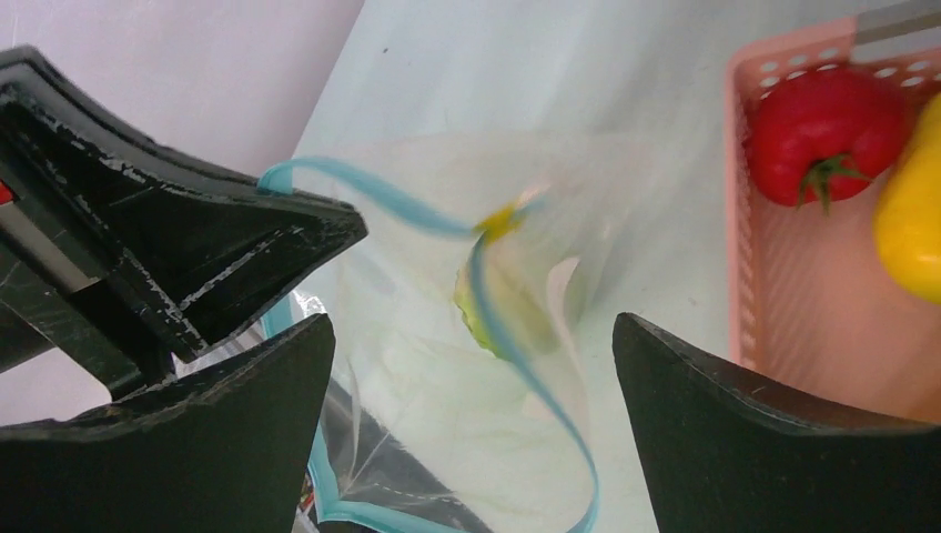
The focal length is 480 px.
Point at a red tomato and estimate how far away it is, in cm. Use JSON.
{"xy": [835, 117], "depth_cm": 26.5}
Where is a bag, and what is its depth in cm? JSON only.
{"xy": [452, 450], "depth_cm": 43.0}
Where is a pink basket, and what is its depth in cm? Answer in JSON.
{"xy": [835, 332], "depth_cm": 29.7}
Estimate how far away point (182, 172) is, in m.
0.157
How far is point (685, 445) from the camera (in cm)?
9.9
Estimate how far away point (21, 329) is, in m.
0.135
